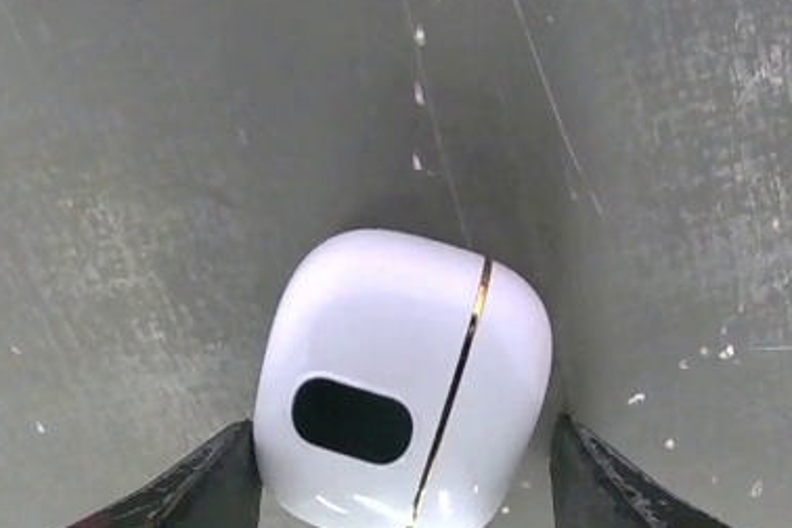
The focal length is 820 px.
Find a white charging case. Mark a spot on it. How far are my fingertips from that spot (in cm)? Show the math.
Where the fingertips would meet: at (406, 439), depth ≈ 14.9 cm
White charging case: at (397, 384), depth ≈ 12.5 cm
Forward = object depth − fingertip depth = 12.5 − 14.9 = -2.4 cm
Right of the fingertips ≈ -0.1 cm
Down from the fingertips ≈ -1.1 cm
Distance = √(forward² + right² + down²) = √((-2.4)² + (-0.1)² + (-1.1)²) = 2.6 cm
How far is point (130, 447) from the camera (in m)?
0.160
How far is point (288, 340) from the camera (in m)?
0.128
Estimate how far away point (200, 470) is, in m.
0.114
